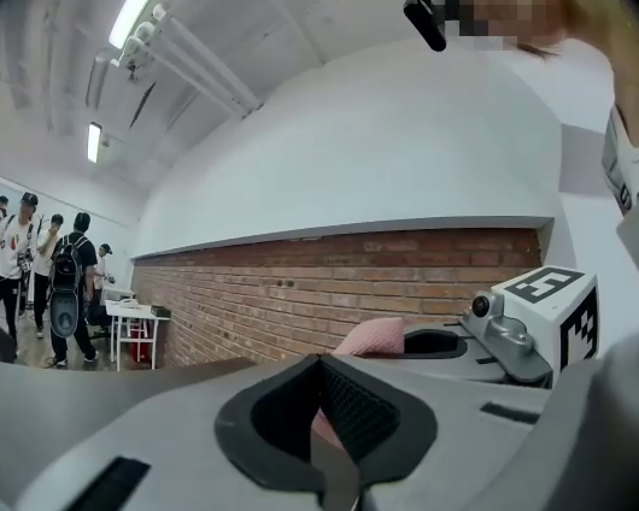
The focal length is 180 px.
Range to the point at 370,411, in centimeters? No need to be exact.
6 centimeters
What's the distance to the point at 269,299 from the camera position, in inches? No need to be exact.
37 inches
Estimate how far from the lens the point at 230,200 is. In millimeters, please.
1164 millimeters
